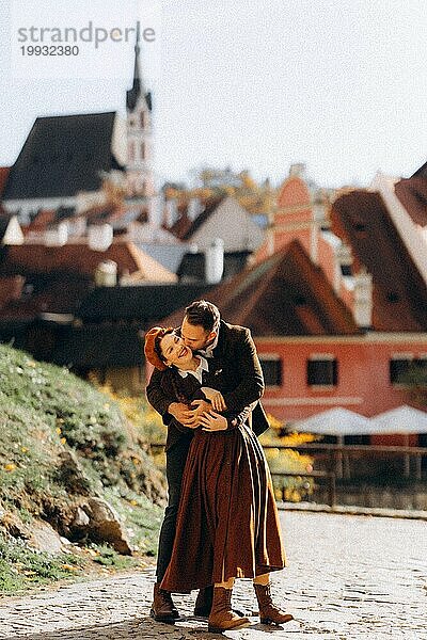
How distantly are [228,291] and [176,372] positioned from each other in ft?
135

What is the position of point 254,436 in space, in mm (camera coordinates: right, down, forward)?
(233, 663, 8008)

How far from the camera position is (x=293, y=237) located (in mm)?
50219

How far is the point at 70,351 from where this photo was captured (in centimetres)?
5681

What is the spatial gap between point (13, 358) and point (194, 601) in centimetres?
542

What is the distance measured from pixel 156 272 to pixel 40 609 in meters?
64.1

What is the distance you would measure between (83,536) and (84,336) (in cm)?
4770

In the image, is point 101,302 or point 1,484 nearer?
point 1,484

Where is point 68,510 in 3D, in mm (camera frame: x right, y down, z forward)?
(-1107, 1458, 10805)

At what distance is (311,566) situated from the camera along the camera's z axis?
11.0m

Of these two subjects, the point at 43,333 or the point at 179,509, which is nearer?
the point at 179,509

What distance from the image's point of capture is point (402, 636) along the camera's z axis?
7.75 m

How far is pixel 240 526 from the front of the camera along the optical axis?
25.4ft

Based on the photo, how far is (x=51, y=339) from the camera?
192 feet

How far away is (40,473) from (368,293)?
37.1 meters

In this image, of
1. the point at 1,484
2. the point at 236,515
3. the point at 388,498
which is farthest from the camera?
the point at 388,498

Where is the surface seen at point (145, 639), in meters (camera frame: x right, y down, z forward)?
(-0.36, 1.69, 7.45)

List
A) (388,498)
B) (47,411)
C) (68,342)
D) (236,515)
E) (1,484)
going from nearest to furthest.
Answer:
1. (236,515)
2. (1,484)
3. (47,411)
4. (388,498)
5. (68,342)

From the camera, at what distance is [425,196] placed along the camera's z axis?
161 feet

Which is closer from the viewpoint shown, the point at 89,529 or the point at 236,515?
the point at 236,515

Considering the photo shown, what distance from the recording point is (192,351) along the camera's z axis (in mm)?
7934

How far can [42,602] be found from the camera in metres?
8.66

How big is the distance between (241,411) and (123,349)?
158 ft
